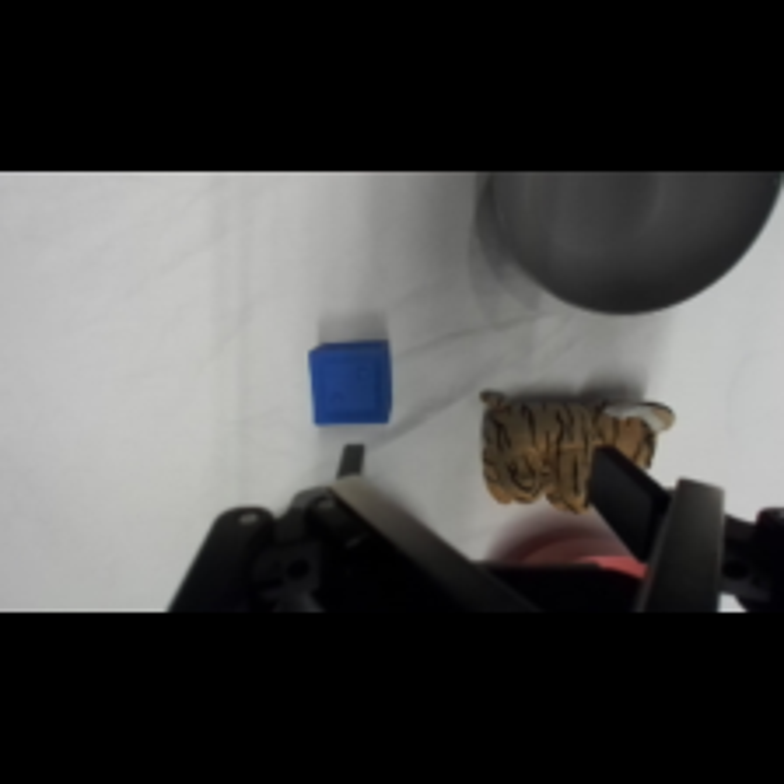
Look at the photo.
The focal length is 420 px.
distance the grey bowl at (596, 239) to the blue cube at (351, 383)	215 mm
estimated width of the blue cube at (351, 383)	56 mm
the grey bowl at (596, 239) depth (from camera)	321 mm
depth to the blue cube at (351, 383)	307 mm
